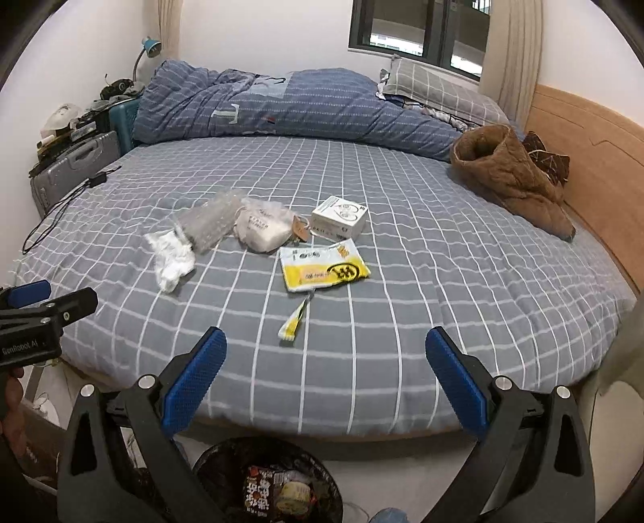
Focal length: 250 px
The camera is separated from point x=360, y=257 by 35.8 centimeters.
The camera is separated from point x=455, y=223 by 47.1 centimeters.
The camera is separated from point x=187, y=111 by 77.0 centimeters.
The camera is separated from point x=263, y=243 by 33.7 centimeters.
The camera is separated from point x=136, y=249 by 31.1 centimeters.
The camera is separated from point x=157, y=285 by 26.9 centimeters.
